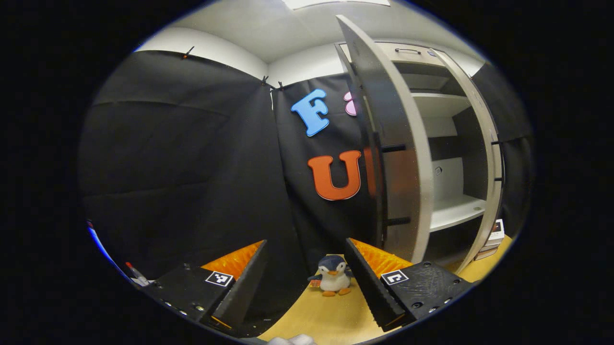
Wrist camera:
- what depth is the spot at [246, 75] at
Report lengths in cm.
= 75.9
- Is the spot at [332, 98] nearer the camera than the toy penguin at [333, 281] is? Answer yes or no.
= no
- how far between the spot at [195, 249] and the toy penguin at [333, 281]
Report lengths in cm.
= 62.0
- If I drew a straight line from the spot at [291, 170] to the spot at [330, 142], how long would it be, in cm?
= 33.2
- Work out how far the spot at [247, 224] is from the camera's viewpoint. Report lengths in cm.
= 74.1
- Which sits further from the lens, the spot at [291, 170] or the spot at [248, 174]?
= spot at [291, 170]
- Depth reading at the spot at [330, 142], in cm?
= 98.4
